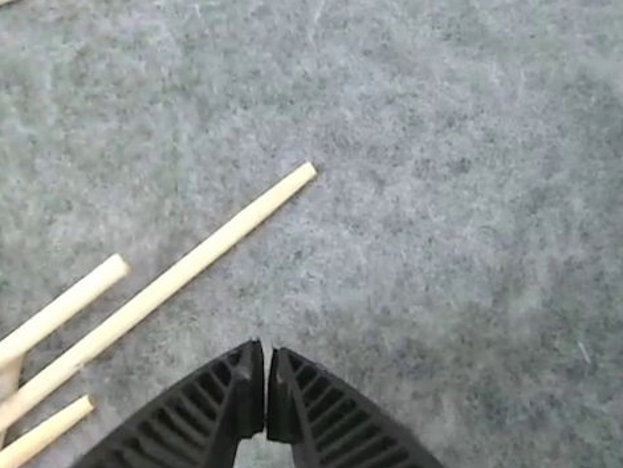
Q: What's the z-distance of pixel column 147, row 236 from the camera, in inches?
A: Close to 6.6 in.
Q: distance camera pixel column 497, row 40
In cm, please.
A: It's 17.5 cm away.
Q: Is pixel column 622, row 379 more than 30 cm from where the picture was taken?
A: Nope
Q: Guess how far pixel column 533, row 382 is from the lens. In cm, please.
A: Pixel column 533, row 382 sits about 14.1 cm away.
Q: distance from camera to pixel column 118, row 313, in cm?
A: It's roughly 15.7 cm from the lens.
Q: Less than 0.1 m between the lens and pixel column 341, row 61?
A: Nope
